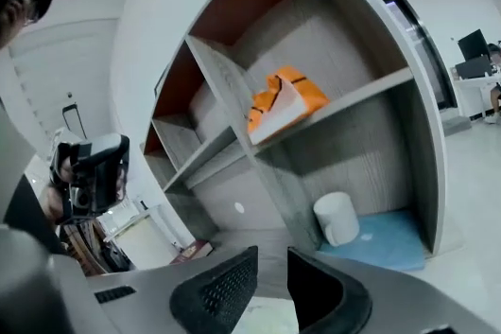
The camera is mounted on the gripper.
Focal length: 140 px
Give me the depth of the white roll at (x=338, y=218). 258 millimeters
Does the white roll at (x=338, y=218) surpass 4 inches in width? nope
